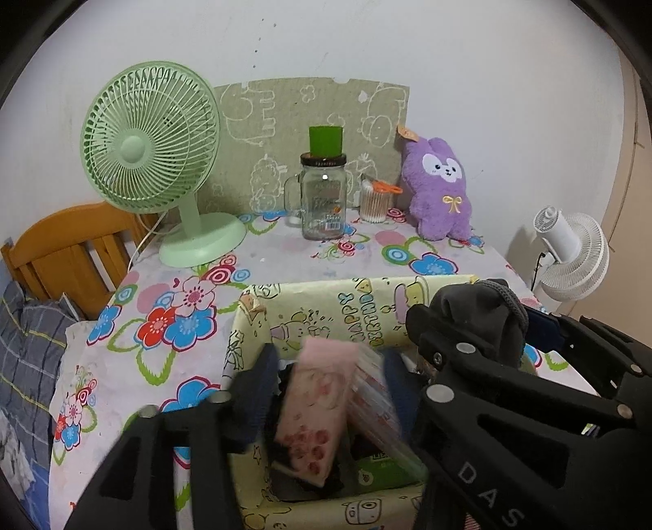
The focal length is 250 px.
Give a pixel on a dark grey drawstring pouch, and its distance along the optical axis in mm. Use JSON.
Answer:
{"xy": [468, 309], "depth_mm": 98}

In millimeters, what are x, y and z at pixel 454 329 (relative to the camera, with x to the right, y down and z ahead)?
(49, 17, 89)

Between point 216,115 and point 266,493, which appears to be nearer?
point 266,493

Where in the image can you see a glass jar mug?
(321, 200)

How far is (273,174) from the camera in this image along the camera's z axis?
465 millimetres

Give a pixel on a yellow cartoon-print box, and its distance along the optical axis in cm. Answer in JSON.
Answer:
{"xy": [326, 301], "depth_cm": 18.3}

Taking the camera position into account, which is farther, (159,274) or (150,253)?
(150,253)

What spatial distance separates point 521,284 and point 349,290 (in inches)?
13.82

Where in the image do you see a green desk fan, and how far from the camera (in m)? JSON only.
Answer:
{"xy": [150, 138], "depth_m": 0.194}

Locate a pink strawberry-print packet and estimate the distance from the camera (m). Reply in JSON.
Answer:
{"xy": [313, 412], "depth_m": 0.126}

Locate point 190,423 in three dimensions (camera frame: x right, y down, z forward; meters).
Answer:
(-0.045, 0.044, 0.063)

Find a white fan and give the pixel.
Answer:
[571, 253]

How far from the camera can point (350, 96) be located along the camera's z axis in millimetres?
377

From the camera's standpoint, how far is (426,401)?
2.00 inches

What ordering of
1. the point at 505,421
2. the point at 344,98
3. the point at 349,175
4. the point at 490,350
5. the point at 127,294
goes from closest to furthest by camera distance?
the point at 505,421 < the point at 490,350 < the point at 127,294 < the point at 344,98 < the point at 349,175

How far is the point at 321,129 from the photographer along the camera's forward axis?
311 millimetres

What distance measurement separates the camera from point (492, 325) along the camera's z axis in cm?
9.2

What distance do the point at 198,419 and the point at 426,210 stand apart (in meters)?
0.45

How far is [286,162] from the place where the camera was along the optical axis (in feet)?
1.48

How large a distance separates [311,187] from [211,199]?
25.7 cm

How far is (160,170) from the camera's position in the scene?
0.746ft

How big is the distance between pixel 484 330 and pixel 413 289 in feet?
0.32

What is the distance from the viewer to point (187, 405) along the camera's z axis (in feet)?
0.63
